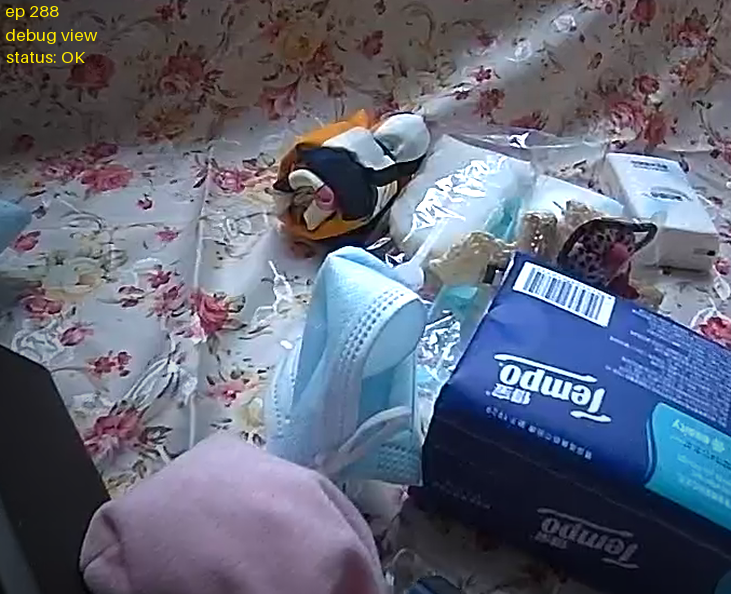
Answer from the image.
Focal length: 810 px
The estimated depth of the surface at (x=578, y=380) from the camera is 27 cm.
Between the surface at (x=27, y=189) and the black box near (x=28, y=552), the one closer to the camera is the black box near (x=28, y=552).
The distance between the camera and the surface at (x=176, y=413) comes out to 30 cm.
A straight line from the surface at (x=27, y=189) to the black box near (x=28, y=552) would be 27 cm long.
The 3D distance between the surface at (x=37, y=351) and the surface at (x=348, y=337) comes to 16 cm.
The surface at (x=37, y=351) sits 32 cm from the camera.
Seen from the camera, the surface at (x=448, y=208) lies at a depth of 38 cm.
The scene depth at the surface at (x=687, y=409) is 27 cm.
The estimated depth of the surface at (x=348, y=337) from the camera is 25 cm.
